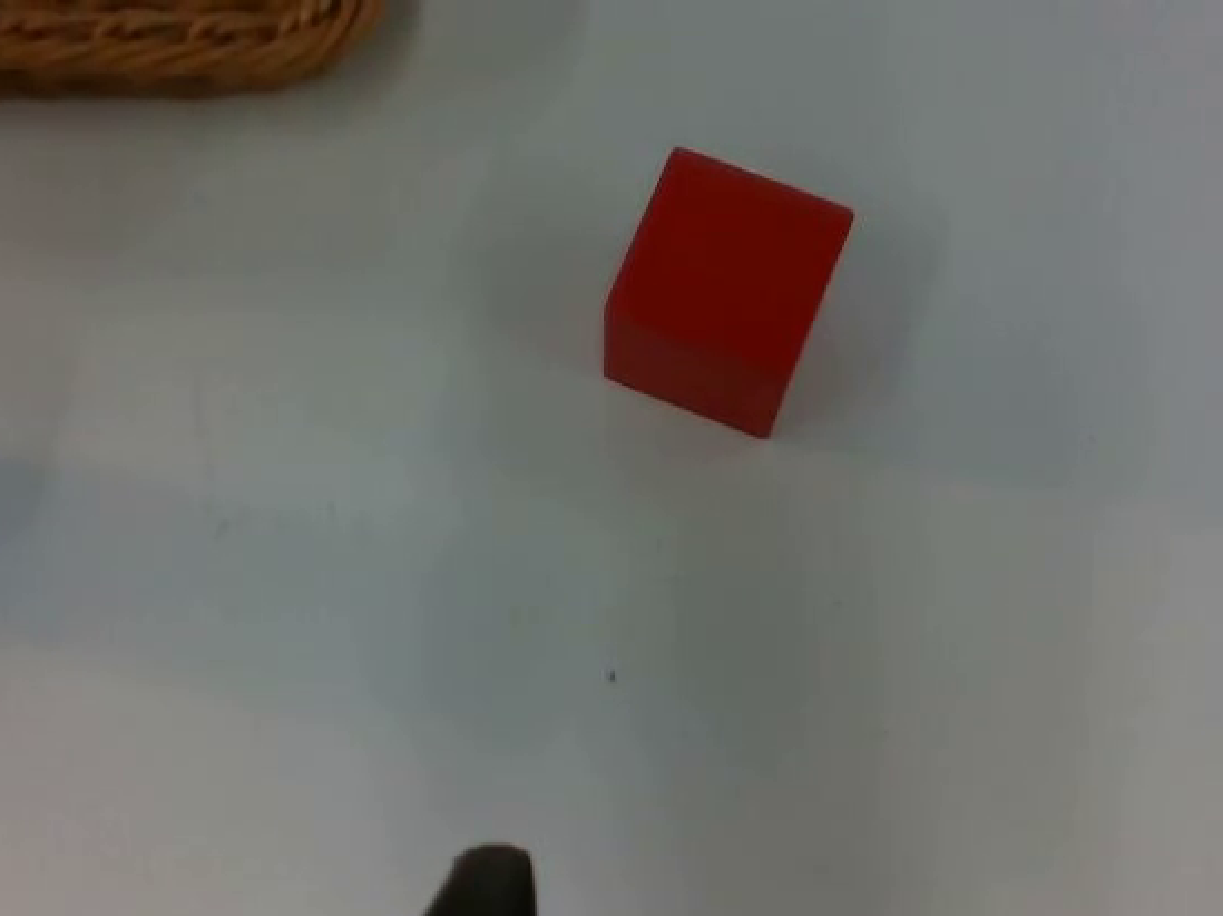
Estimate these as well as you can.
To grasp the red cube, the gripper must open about 2 in.
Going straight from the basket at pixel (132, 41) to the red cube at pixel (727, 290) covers 6 in.
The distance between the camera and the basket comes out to 13 in.
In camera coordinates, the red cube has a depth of 13 in.
